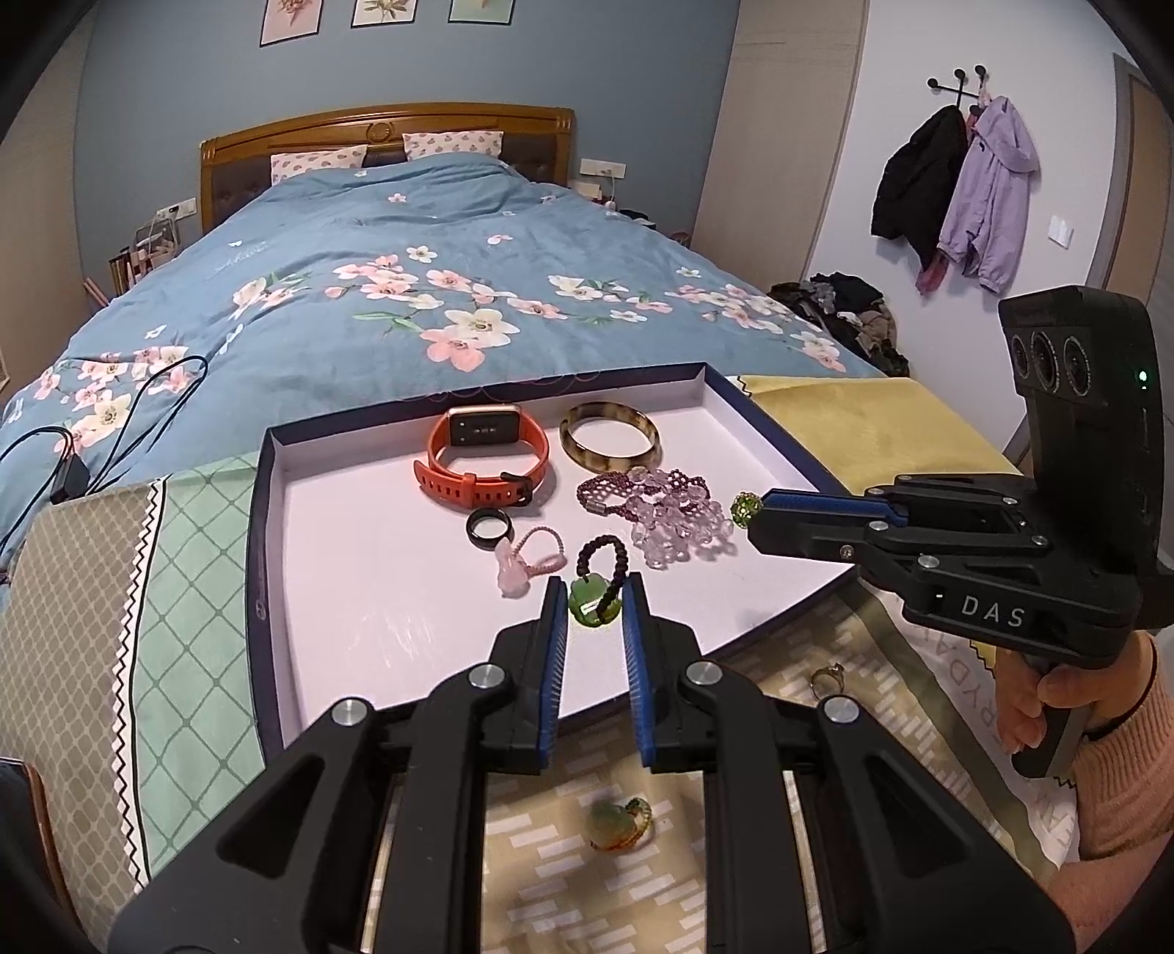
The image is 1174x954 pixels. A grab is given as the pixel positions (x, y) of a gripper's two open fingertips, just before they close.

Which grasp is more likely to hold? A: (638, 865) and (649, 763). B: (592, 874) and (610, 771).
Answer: B

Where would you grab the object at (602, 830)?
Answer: [[589, 772], [641, 876]]

